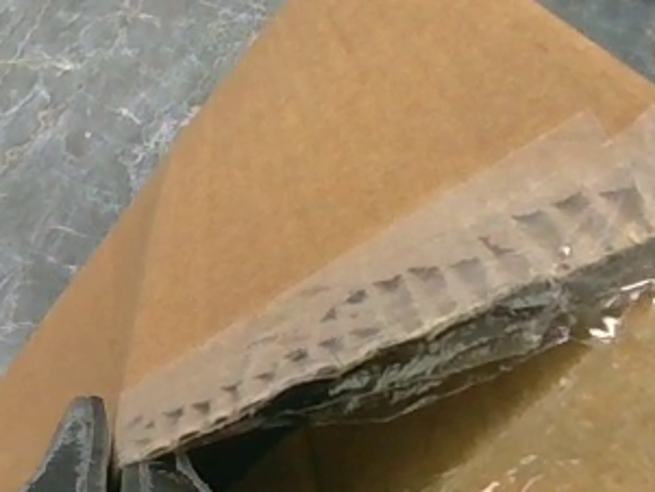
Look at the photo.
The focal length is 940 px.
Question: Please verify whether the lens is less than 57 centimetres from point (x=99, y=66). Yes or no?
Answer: Yes.

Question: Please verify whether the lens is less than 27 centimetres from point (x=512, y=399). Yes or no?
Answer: Yes.

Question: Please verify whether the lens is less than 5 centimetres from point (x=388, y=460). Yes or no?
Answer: No.

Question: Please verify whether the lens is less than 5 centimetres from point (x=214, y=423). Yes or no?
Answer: No.

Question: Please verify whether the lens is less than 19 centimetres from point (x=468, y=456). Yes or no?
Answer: Yes.

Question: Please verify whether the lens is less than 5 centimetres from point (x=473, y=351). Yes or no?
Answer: No.

